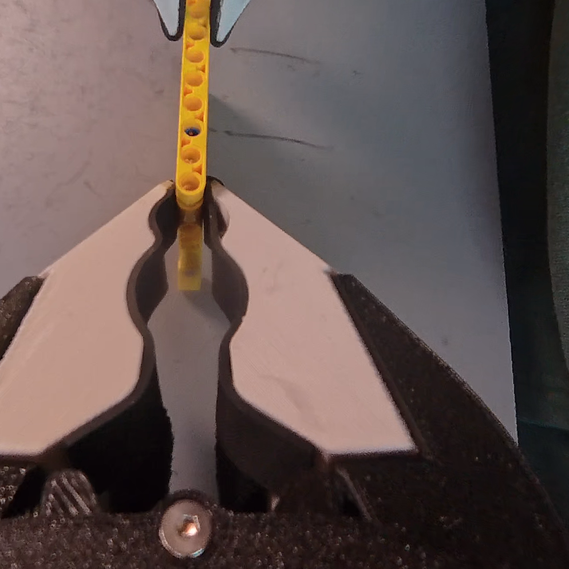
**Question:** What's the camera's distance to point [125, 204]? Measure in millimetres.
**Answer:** 164 mm.

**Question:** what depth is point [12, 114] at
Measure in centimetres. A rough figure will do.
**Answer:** 16 cm.

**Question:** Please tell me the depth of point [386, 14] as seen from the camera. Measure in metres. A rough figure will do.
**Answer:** 0.19 m.

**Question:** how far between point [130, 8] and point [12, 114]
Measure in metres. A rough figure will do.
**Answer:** 0.07 m.

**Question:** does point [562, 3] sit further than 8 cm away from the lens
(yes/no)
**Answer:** Yes.

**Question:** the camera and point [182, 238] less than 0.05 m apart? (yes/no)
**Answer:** No.

